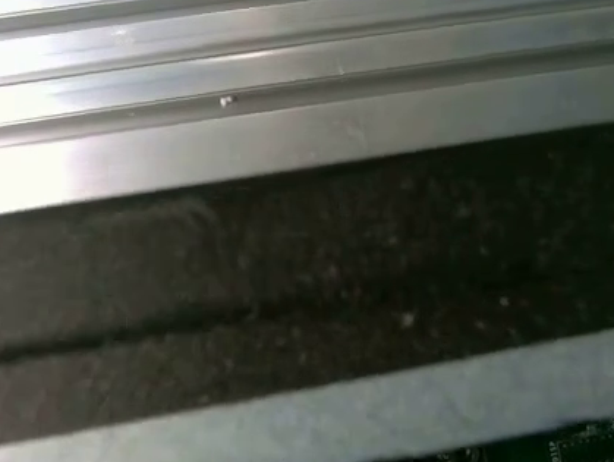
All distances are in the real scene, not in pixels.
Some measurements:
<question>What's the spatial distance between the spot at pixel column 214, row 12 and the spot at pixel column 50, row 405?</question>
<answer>201 mm</answer>
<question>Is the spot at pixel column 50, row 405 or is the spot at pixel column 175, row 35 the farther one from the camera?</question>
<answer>the spot at pixel column 175, row 35</answer>
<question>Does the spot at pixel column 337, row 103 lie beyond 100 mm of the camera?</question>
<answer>yes</answer>
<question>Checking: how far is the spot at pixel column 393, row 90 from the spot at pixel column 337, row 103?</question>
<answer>22 mm</answer>
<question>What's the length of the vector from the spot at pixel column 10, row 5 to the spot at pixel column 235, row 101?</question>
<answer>89 mm</answer>
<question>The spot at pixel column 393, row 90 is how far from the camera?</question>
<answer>215 mm</answer>
